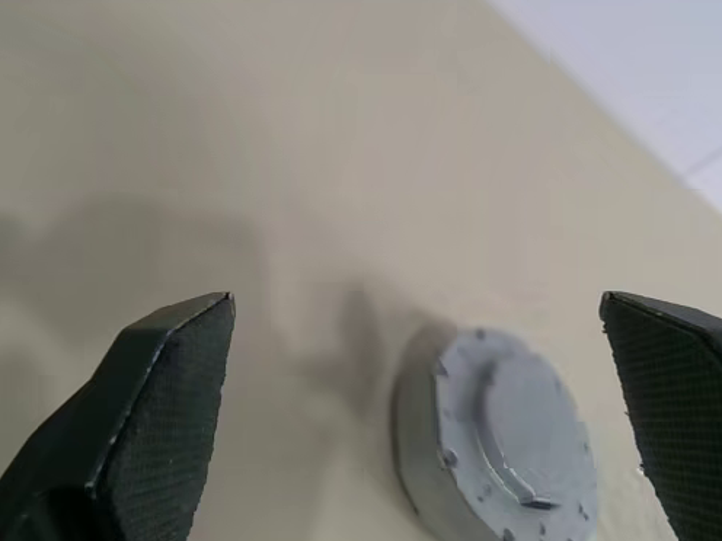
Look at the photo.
depth check: the motor housing @ (438, 483) vs pixel (251, 237), which is farther
[A] the motor housing @ (438, 483) [B] pixel (251, 237)
Answer:
[B] pixel (251, 237)
depth check: pixel (152, 508) vs the lid @ (526, 428), which is farther
[A] pixel (152, 508) [B] the lid @ (526, 428)
Answer:
[B] the lid @ (526, 428)
depth check: pixel (141, 406) vs pixel (495, 370), which is farther
[A] pixel (141, 406) [B] pixel (495, 370)
Answer:
[B] pixel (495, 370)
